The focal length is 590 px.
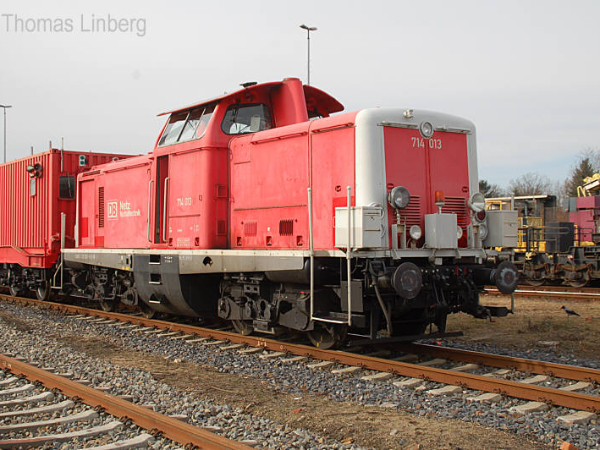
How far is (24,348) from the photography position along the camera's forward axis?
8441 mm

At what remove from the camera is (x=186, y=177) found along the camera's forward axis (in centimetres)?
947

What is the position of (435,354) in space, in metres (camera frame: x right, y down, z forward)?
(1.76, 1.69, 7.64)

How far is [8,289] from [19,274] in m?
4.01

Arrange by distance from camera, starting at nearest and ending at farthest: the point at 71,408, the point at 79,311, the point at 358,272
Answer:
the point at 71,408 < the point at 358,272 < the point at 79,311

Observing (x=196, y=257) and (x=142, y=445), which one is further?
(x=196, y=257)

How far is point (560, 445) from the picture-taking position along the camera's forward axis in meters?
4.55

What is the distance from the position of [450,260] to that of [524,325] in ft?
12.3

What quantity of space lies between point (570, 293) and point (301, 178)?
1103 cm

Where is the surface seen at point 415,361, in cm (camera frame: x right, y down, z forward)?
(147, 174, 750)

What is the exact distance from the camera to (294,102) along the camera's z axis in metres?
9.20

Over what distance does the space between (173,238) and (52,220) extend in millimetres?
5432

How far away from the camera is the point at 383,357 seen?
7.74m

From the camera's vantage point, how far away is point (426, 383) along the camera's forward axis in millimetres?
6386

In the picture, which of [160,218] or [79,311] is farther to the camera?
[79,311]

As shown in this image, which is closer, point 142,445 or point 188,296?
point 142,445

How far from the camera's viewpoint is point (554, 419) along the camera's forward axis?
5139 millimetres

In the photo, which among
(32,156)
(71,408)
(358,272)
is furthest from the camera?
(32,156)

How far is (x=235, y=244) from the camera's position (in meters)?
9.02

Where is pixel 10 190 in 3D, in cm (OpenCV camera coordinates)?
(-787, -93, 1600)

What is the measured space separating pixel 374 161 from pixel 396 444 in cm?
362

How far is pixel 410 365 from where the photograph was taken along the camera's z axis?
6.73 metres

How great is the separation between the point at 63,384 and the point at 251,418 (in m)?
2.12
